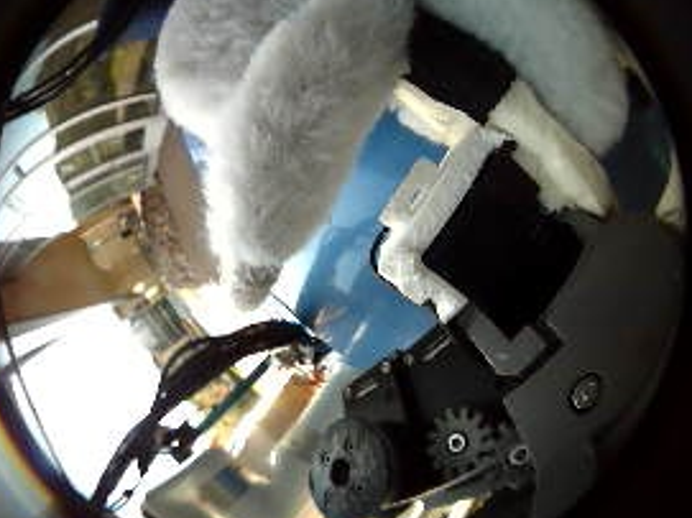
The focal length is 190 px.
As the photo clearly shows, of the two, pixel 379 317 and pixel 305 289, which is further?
pixel 305 289

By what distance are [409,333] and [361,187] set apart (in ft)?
0.360

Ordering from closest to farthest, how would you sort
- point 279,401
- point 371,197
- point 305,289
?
point 371,197 → point 305,289 → point 279,401

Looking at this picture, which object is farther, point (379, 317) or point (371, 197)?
point (379, 317)

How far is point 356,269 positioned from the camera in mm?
133

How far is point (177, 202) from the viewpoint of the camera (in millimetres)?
2235

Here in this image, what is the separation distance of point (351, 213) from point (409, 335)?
0.332 feet

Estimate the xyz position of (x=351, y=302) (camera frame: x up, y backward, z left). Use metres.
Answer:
(-0.035, -0.154, -0.004)

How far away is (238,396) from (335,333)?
2.261 ft

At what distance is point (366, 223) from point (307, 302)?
112 millimetres

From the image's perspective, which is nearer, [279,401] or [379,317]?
[379,317]

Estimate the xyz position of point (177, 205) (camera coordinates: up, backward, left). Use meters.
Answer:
(0.783, -2.287, 2.616)

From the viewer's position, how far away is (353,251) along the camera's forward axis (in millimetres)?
125

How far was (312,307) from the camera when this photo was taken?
0.619 feet

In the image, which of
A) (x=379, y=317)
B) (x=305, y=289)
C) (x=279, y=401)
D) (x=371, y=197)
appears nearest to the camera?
(x=371, y=197)

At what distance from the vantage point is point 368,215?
0.348ft

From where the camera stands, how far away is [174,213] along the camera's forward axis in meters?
2.514

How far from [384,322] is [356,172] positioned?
0.364 ft

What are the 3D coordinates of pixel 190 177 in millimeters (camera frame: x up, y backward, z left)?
(876, -1624, 1719)

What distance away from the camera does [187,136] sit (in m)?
0.152

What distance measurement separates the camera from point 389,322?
144mm

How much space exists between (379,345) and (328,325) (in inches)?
2.14

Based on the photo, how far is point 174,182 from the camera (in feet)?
6.506
